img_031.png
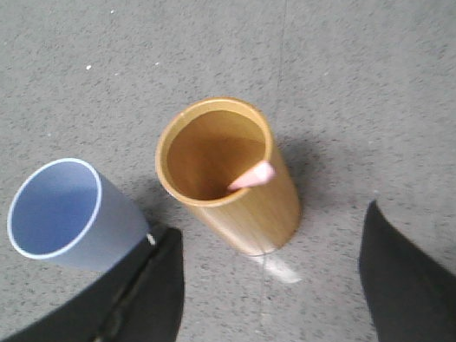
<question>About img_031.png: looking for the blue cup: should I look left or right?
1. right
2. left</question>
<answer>2</answer>
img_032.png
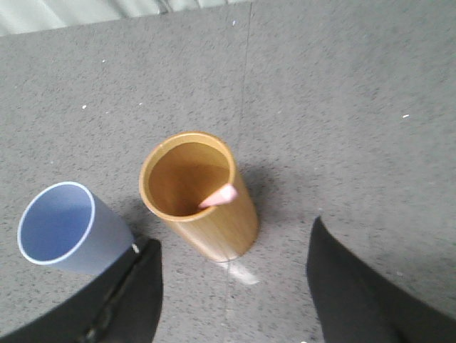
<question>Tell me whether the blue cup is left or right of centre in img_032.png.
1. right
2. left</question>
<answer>2</answer>
